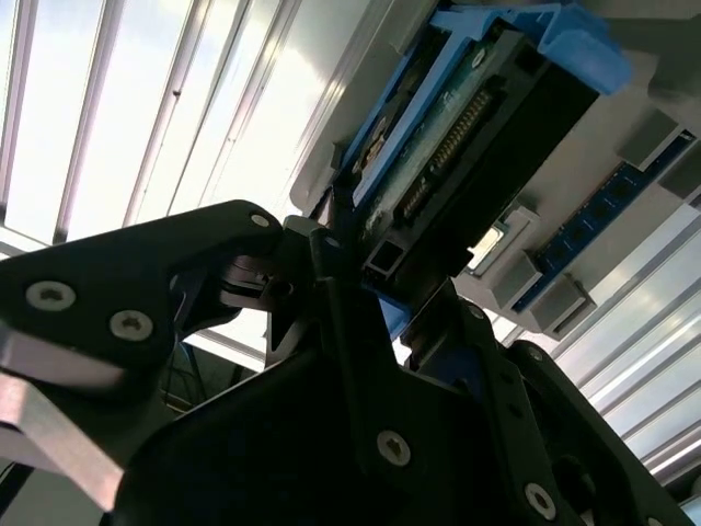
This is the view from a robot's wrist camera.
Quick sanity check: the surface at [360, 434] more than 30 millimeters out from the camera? Yes
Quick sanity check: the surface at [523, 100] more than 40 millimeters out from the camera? Yes
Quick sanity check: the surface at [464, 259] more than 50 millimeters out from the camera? Yes
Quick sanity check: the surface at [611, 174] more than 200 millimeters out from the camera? Yes
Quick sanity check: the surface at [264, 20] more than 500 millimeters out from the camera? No
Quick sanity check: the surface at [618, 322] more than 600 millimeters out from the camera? No
